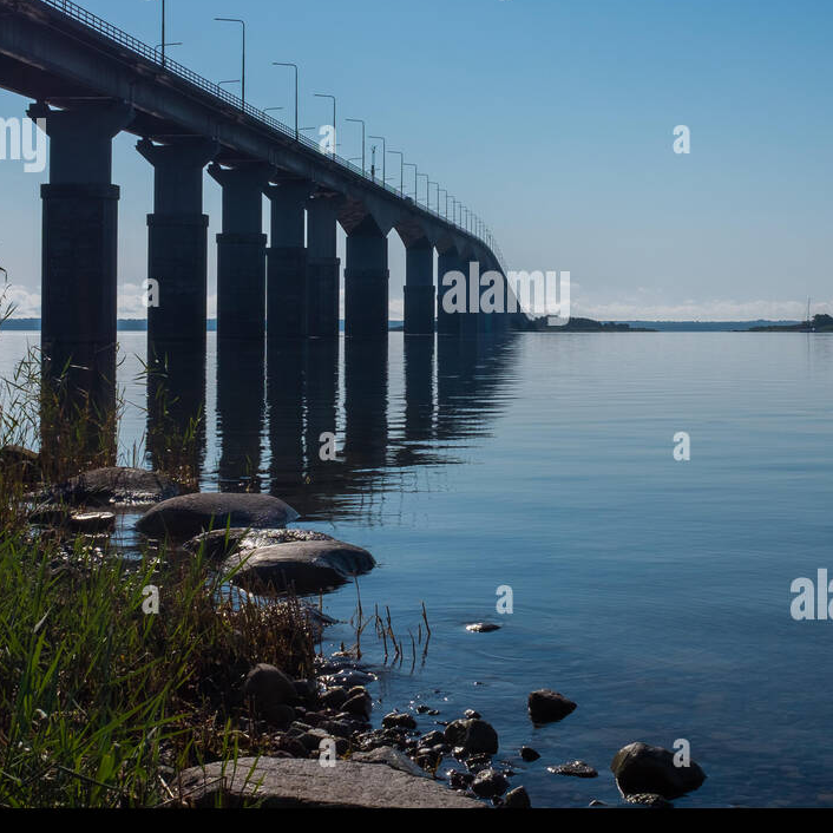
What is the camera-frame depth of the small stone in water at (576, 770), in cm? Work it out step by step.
Edge pixels: (547, 768), (598, 774)
Actual size parallel to the image plane ≈ 30.1 cm
Size in the image = √((598 − 547)² + (774 − 768)²) = 51 px
Focal length ≈ 1140 px
Depth = focal length × actual size / size in the image = 1140 × 30.1 / 51 = 672.8 cm
